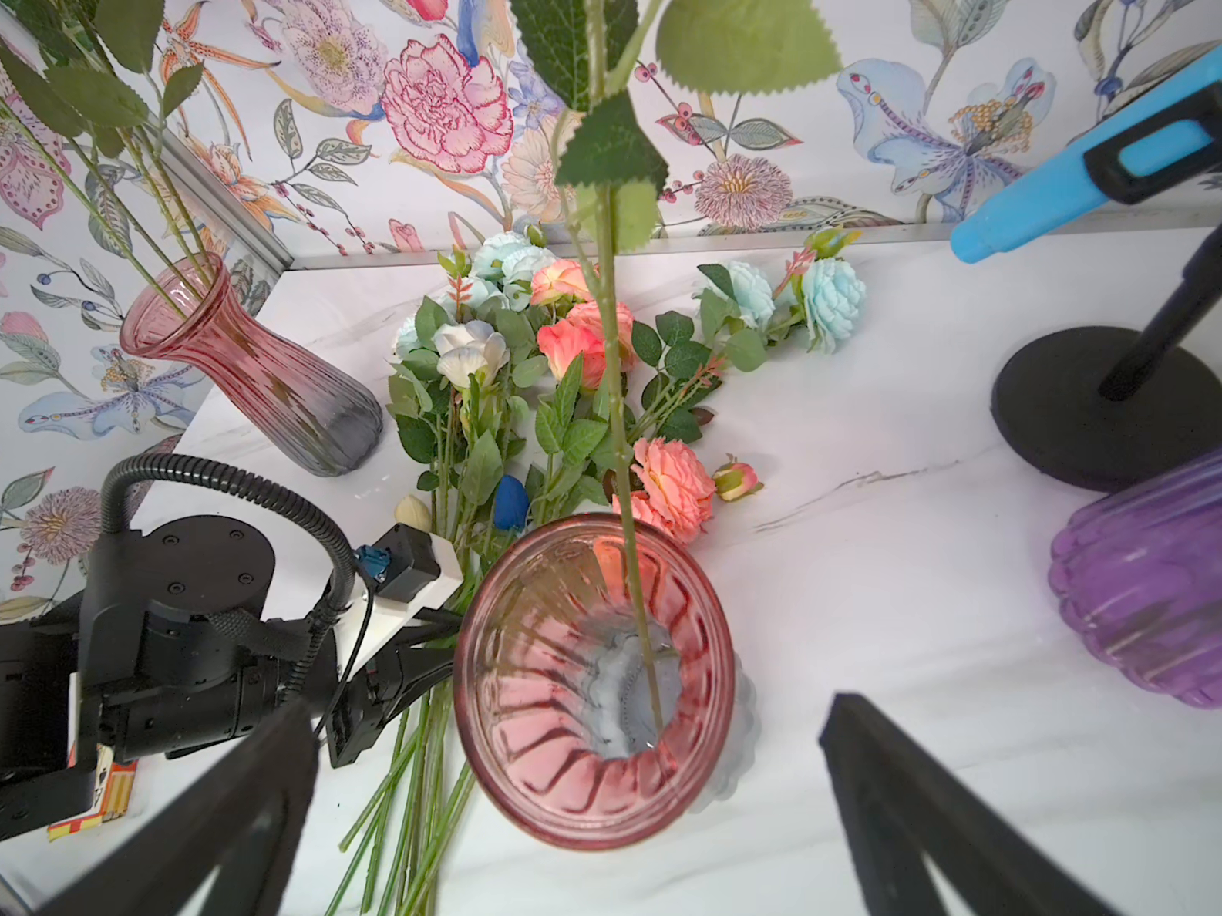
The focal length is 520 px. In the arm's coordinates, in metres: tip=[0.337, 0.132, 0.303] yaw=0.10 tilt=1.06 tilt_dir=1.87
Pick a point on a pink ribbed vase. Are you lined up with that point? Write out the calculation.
Pink ribbed vase: pixel (594, 803)
Spot straight below the gripper: (660, 764)
Error right in the image ≈ -0.022 m
Error up in the image ≈ -0.010 m
Image right, in the arm's axes = (cos(yaw), sin(yaw)) = (cos(0.10), sin(0.10)) = (0.995, 0.100)
Image up, in the arm's axes = (-sin(yaw), cos(yaw)) = (-0.100, 0.995)
Move = error right × image right + error up × image up = -0.022 × (0.995, 0.100) + (-0.010) × (-0.100, 0.995) = (-0.021, -0.012) m
Target = tip + move = (0.337, 0.132) + (-0.021, -0.012) = (0.316, 0.120) m
Length of the move = √((-0.021)² + (-0.012)²) = 0.024 m
Lined up (within 0.02 m)? 0.024 ≥ 0.02, so no
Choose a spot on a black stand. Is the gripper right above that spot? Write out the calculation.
Black stand: pixel (1109, 400)
Spot straight below the gripper: (660, 764)
Error right in the image ≈ 0.273 m
Error up in the image ≈ 0.194 m
Image right, in the arm's axes = (cos(yaw), sin(yaw)) = (cos(0.10), sin(0.10)) = (0.995, 0.100)
Image up, in the arm's axes = (-sin(yaw), cos(yaw)) = (-0.100, 0.995)
Move = error right × image right + error up × image up = 0.273 × (0.995, 0.100) + 0.194 × (-0.100, 0.995) = (0.252, 0.220) m
Target = tip + move = (0.337, 0.132) + (0.252, 0.220) = (0.589, 0.352) m
Length of the move = √(0.252² + 0.220²) = 0.335 m
Lined up (within 0.02 m)? 0.335 ≥ 0.02, so no
